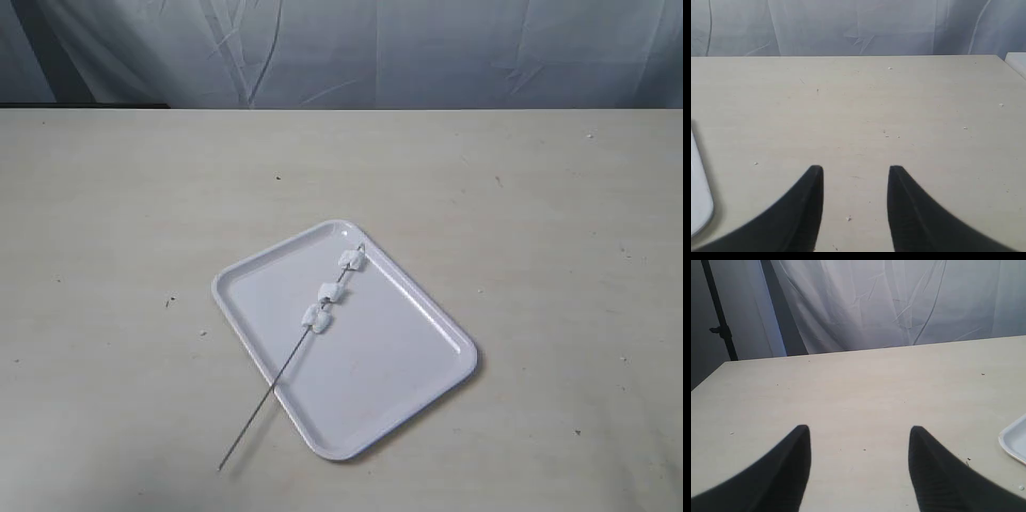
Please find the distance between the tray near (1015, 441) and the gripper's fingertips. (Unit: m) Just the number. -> 0.322
